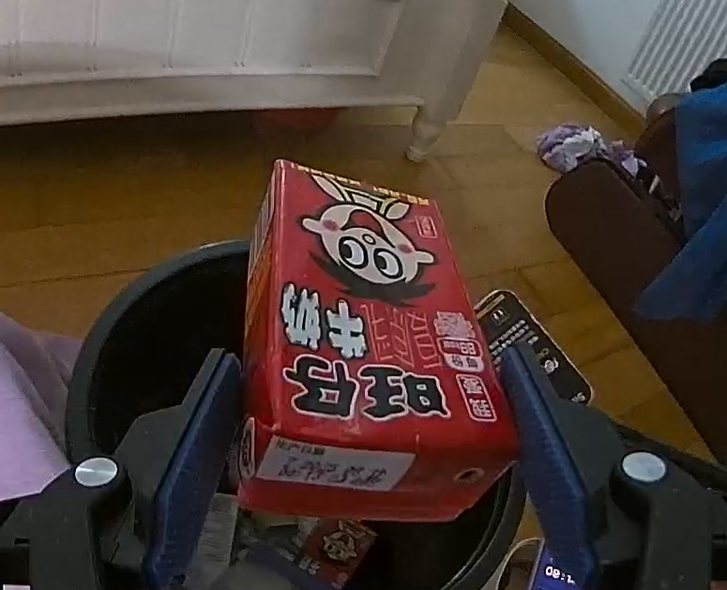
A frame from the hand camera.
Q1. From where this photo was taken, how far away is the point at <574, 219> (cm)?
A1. 120.4 centimetres.

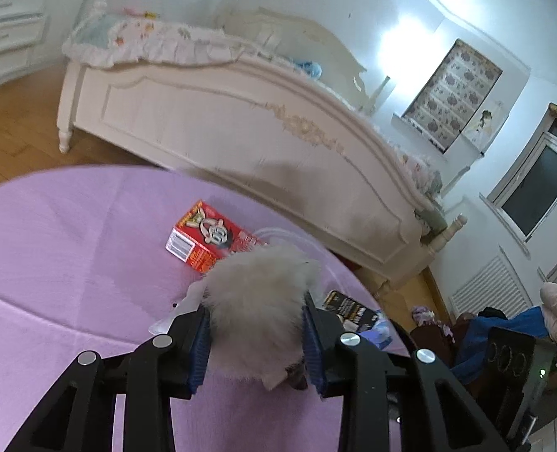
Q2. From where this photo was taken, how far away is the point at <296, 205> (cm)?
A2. 107.0 centimetres.

